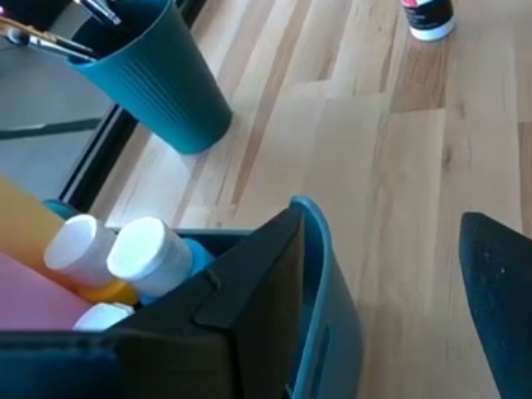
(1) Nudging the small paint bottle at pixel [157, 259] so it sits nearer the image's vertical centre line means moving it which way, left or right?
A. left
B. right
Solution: B.
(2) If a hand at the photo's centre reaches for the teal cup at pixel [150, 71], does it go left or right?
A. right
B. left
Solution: B.
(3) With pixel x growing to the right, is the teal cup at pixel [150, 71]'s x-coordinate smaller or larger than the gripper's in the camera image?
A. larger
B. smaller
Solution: B.
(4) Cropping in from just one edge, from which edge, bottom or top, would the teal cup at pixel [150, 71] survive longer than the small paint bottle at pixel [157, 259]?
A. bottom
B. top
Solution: A.
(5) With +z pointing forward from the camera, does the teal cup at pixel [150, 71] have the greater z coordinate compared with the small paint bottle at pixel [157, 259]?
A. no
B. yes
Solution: B.
